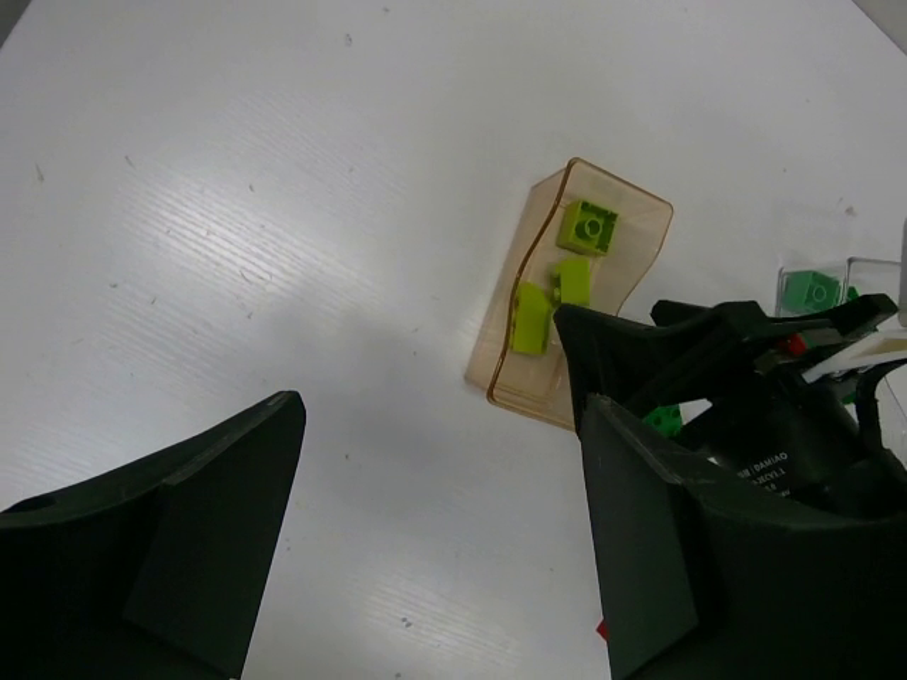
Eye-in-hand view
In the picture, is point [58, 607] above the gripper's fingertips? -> no
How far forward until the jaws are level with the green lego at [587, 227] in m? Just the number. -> 0.230
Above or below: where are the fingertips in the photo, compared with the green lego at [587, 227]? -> below
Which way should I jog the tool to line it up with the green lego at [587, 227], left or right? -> right
